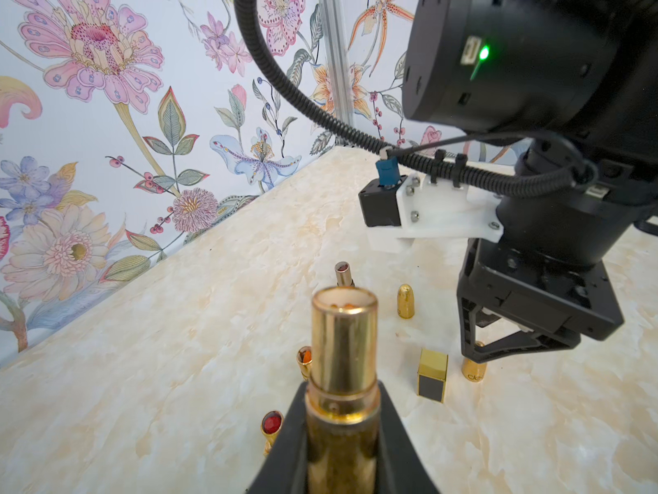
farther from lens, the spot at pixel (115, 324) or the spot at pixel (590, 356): the spot at pixel (115, 324)
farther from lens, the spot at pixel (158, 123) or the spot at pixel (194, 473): the spot at pixel (158, 123)
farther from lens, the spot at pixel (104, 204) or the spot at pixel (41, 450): the spot at pixel (104, 204)
